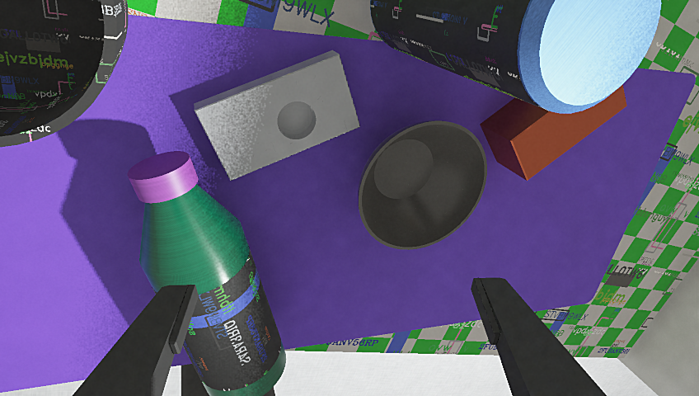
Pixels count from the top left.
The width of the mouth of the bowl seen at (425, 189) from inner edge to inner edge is 0.08 m.
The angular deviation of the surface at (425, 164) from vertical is 90°.
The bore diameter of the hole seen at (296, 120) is 0.02 m.
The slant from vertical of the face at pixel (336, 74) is 90°.
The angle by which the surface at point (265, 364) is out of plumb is 56°.
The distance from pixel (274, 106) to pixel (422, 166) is 0.11 m.
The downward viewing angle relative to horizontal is 56°.
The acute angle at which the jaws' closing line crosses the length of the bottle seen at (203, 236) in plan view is 81°.
